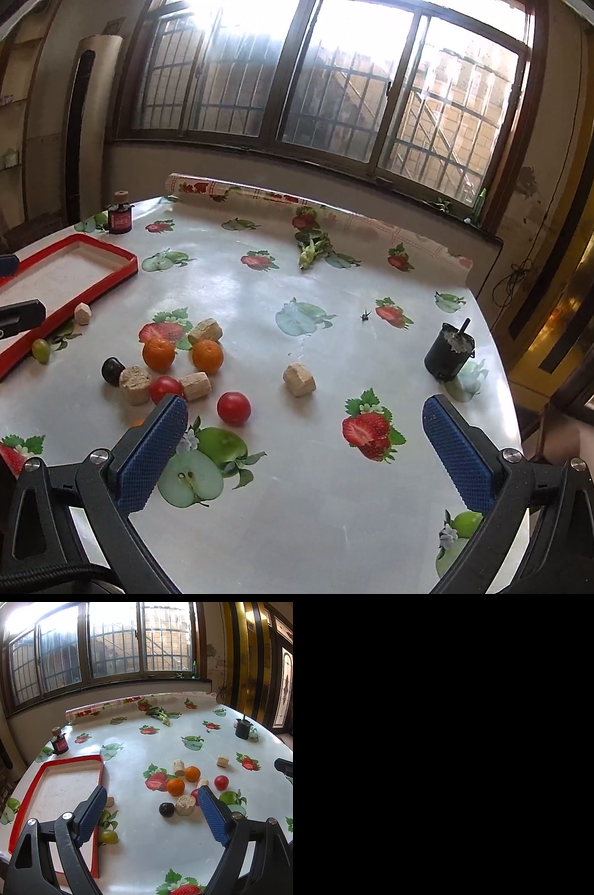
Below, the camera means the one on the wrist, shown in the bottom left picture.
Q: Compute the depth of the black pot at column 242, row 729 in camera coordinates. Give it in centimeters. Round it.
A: 41
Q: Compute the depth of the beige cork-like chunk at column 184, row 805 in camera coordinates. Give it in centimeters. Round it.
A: 22
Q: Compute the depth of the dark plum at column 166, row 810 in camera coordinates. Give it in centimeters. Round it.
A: 22
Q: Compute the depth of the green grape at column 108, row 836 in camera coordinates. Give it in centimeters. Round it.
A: 18
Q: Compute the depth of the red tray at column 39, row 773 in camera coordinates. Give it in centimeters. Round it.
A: 31
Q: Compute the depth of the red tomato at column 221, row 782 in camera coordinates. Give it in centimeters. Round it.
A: 25
